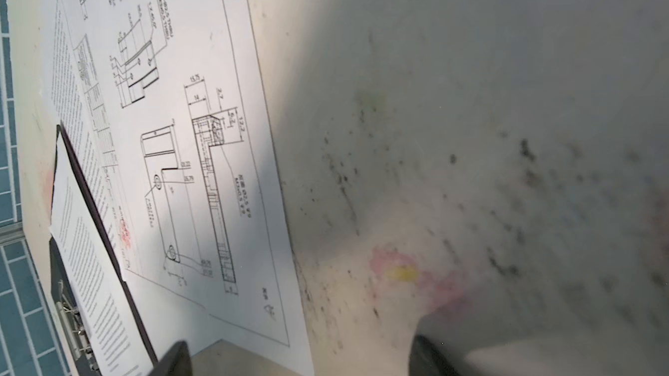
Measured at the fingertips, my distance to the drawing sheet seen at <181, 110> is 4.4 in.
